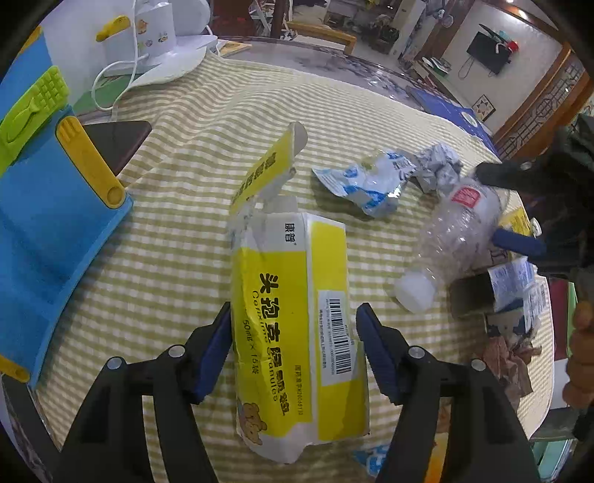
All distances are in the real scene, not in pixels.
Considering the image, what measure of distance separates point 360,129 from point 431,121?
0.189 m

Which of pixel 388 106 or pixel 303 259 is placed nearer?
pixel 303 259

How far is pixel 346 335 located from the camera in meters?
0.102

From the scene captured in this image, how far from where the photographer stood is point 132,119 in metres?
0.155

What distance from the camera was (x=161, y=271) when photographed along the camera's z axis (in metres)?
0.126

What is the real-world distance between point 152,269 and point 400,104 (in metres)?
0.404

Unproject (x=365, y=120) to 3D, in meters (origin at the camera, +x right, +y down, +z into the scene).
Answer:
(0.083, -0.157, 0.237)

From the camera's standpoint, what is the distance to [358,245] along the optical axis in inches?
6.44

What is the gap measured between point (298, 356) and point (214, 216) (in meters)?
0.106

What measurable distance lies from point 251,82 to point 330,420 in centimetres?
33.0

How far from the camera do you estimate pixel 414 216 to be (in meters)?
0.190

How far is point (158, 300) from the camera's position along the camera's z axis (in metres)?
0.119

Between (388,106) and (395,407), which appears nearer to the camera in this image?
(395,407)

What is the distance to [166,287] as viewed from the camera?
123 millimetres

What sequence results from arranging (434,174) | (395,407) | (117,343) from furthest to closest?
(434,174)
(395,407)
(117,343)

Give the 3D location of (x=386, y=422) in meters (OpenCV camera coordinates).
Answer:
(0.062, 0.118, 0.115)

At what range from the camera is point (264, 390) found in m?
0.082

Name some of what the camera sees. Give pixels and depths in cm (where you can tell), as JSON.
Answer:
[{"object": "blue toy", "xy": [48, 223]}, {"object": "bottle", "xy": [460, 227]}, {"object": "white lamp", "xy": [160, 45]}, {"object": "phone", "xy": [115, 141], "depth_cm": 14.1}, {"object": "striped tablecloth", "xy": [167, 260], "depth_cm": 12.9}]
